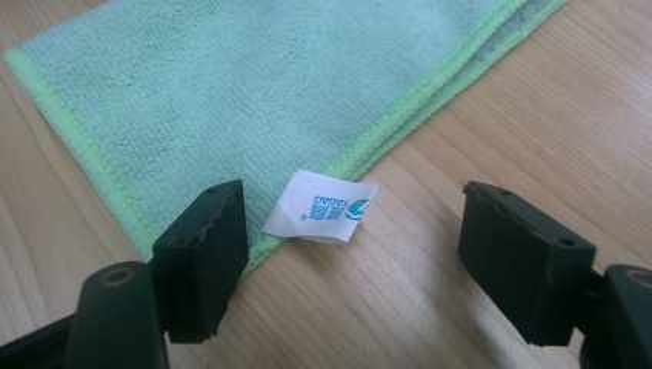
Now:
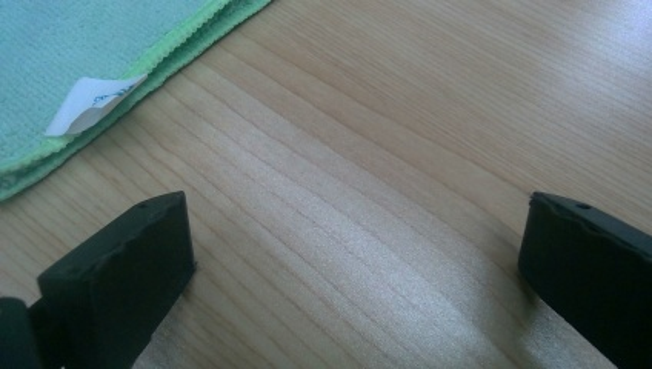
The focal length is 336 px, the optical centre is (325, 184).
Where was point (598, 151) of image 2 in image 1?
out of view
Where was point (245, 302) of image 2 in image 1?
out of view
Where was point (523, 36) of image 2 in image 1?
out of view
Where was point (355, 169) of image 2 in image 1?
hidden
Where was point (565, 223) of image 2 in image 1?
on the gripper
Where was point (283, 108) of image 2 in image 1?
hidden
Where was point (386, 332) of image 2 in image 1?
out of view
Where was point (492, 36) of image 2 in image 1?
out of view
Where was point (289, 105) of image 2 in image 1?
hidden
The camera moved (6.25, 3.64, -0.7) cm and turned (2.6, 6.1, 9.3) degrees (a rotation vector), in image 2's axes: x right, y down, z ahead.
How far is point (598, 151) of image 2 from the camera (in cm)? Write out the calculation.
In image 1: out of view, so can't triangulate
Depth ≈ 11.3 cm
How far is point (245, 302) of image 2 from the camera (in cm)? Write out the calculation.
In image 1: out of view, so can't triangulate
Depth ≈ 9.2 cm
